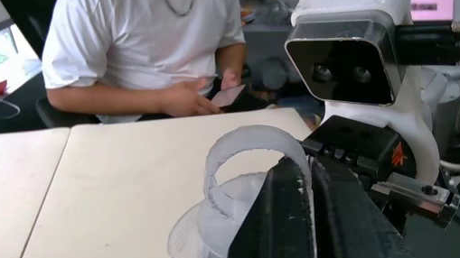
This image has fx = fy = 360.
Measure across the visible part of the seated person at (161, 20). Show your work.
Physical size ≈ 49.0 cm
Endpoints: (49, 31), (239, 14)
Size in pixels = √((239 − 49)² + (31 − 14)²) = 191 px
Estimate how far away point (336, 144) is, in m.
0.15
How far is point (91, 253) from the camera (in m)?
0.35
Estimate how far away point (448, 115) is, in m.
0.22
